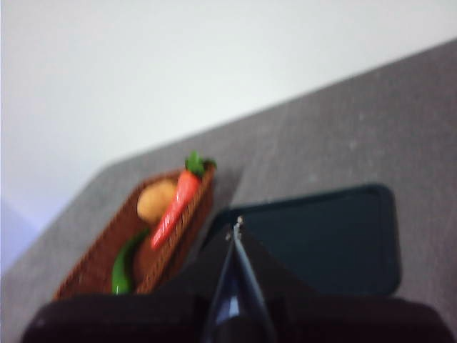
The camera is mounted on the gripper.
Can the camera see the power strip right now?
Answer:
No
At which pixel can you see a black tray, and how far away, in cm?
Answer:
x=328, y=236, 39.1 cm
